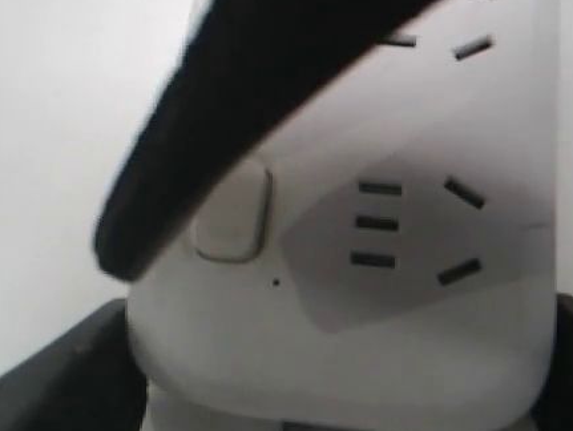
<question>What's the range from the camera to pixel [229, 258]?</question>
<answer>Pixel [229, 258] sits about 10.2 centimetres away.</answer>
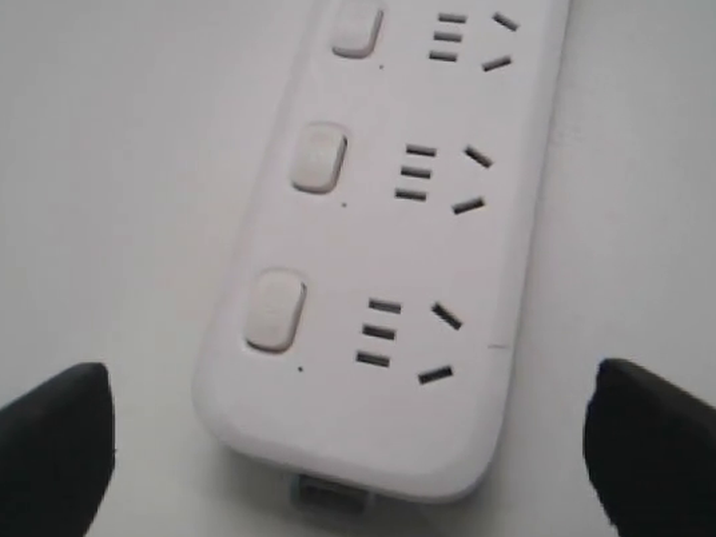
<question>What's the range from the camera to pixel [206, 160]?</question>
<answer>Pixel [206, 160] sits about 20.4 centimetres away.</answer>
